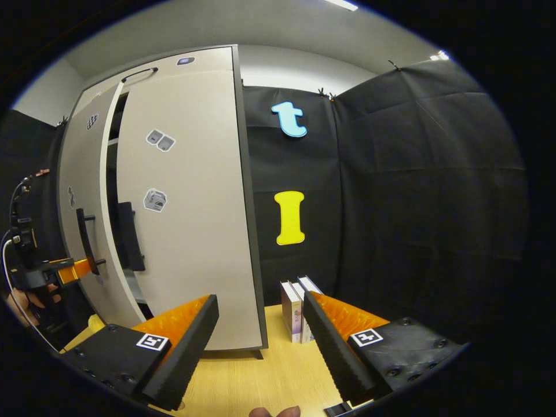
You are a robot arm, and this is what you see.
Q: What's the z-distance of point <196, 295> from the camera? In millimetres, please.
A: Close to 304 mm.
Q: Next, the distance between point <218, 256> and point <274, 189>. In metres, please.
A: Looks like 0.798 m.
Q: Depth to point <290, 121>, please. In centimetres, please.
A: Approximately 109.5 cm.
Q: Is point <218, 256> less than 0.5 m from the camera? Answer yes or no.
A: Yes.
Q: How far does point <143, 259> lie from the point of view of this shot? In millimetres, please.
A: 272 mm from the camera.
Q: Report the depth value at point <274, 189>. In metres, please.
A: 1.072 m from the camera.
